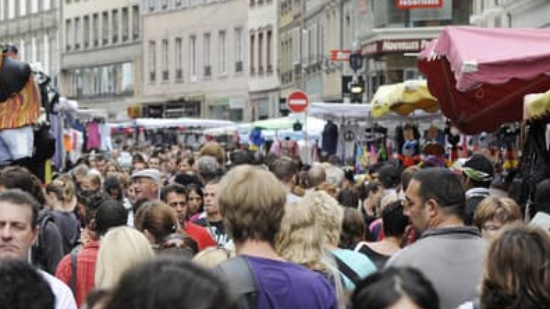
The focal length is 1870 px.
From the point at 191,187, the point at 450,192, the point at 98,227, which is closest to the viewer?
the point at 450,192

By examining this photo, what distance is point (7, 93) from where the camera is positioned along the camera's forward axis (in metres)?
13.4

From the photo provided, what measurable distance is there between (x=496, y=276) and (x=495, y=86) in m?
10.7

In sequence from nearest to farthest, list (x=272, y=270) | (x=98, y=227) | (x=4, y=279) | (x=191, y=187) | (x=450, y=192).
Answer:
(x=4, y=279) < (x=272, y=270) < (x=450, y=192) < (x=98, y=227) < (x=191, y=187)

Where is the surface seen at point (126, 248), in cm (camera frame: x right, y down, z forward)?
(-57, 36, 721)

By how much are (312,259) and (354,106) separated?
83.2 ft

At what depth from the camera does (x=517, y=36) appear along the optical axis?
573 inches

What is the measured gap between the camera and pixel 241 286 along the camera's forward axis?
6319 millimetres

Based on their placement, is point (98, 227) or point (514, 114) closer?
point (98, 227)

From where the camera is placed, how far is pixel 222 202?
6.62 m

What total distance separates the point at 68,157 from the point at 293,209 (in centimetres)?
3199

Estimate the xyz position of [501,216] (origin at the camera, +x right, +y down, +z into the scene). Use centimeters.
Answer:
(124, 34, 1032)

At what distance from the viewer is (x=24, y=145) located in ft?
44.0

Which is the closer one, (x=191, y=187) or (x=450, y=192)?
(x=450, y=192)

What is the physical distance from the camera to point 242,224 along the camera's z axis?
6.48 meters

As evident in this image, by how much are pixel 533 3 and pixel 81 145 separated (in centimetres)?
1158

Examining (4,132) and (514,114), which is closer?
(4,132)

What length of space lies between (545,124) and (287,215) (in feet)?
33.0

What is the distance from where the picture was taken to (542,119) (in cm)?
1634

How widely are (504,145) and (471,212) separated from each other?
9.01 m

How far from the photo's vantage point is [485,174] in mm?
18218

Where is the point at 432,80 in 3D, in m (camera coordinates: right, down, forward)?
(1.45, -0.68, 17.36)

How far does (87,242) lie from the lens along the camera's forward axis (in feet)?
33.0
